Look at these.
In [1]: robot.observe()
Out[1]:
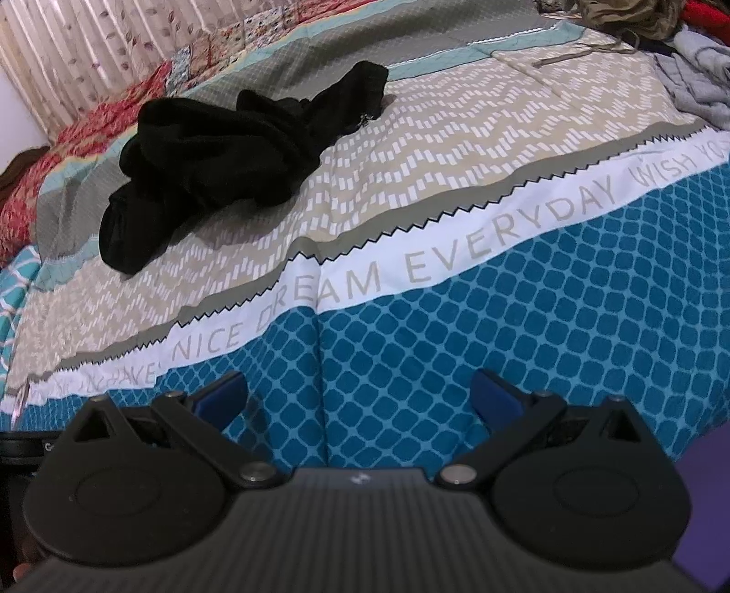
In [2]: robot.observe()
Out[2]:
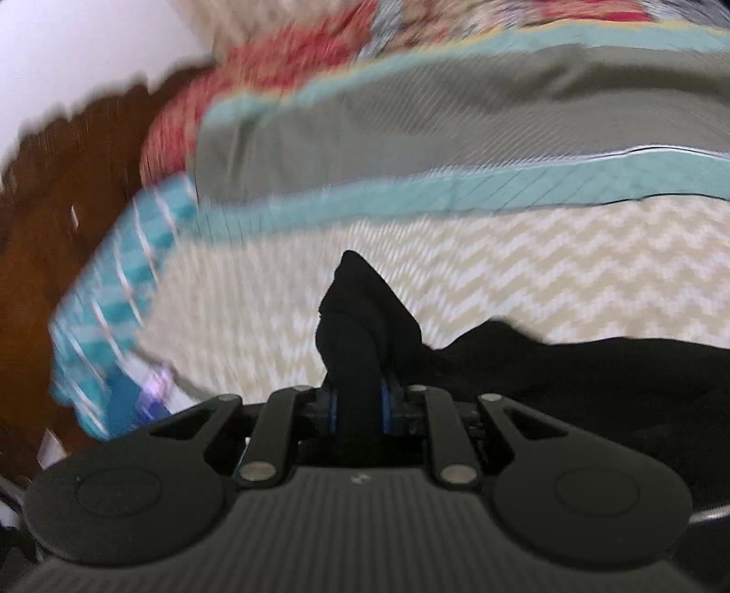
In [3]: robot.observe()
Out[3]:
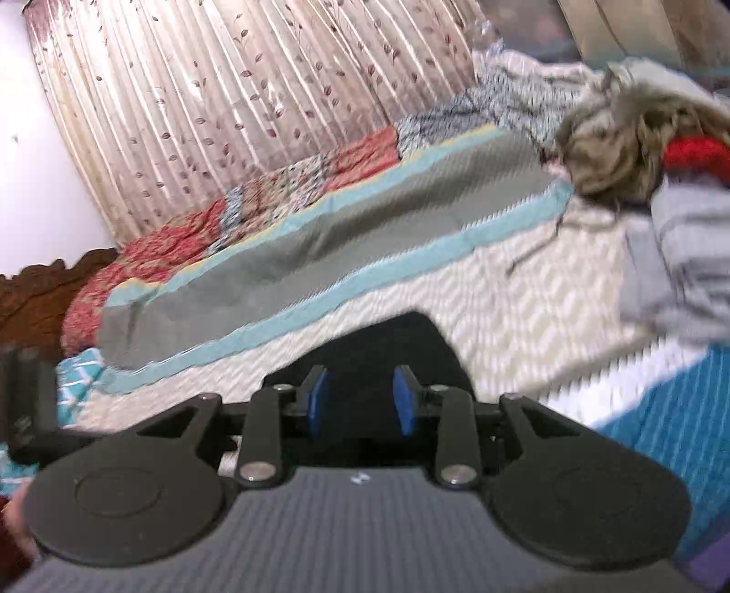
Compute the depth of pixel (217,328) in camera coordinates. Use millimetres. approx. 742 mm
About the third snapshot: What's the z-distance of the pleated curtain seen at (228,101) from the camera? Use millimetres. approx. 1216 mm
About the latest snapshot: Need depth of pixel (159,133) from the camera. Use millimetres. approx. 1273 mm
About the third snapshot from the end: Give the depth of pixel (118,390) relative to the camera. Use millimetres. approx. 233 mm
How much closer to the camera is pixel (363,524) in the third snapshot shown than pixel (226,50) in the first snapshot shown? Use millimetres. 756 mm
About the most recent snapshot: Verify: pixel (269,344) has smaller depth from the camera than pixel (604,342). no
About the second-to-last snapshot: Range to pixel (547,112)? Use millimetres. approx. 373 mm
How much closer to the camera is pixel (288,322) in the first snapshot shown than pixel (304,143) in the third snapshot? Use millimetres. 1167 mm
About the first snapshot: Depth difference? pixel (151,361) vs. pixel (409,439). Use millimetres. approx. 104 mm
